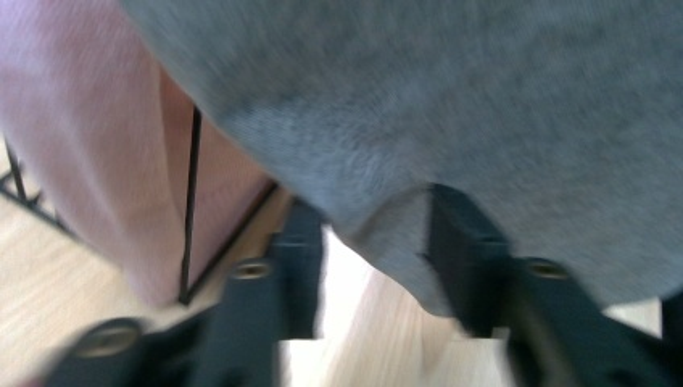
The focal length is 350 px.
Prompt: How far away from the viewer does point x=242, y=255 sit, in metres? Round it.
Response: 0.22 m

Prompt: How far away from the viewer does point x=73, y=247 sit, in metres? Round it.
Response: 0.21 m

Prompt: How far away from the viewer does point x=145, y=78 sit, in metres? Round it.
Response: 0.10 m

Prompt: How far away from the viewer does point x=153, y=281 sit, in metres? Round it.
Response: 0.17 m

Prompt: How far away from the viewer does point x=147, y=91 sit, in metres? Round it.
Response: 0.10 m

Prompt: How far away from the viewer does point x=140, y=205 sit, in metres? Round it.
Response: 0.13 m

